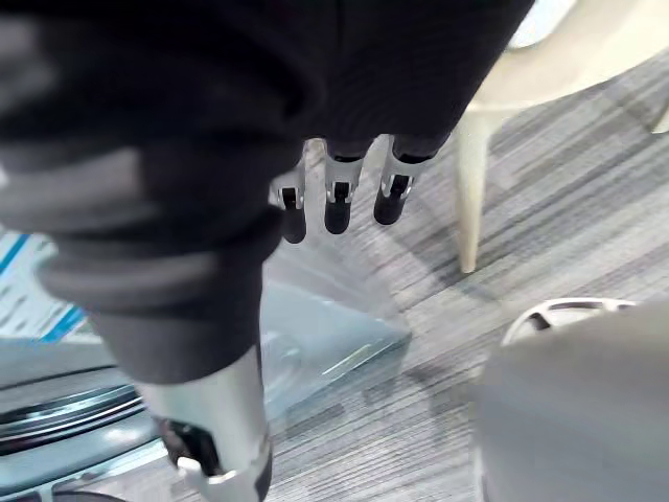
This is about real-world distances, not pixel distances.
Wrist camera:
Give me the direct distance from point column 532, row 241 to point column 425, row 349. Approximately 27.7 centimeters.
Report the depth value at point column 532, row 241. I'd say 56.1 centimeters.
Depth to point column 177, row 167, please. It's about 4.5 centimeters away.
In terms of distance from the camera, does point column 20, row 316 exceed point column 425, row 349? no
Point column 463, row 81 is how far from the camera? 6.9 centimeters or so.
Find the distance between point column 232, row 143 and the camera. Its depth is about 4.8 centimeters.
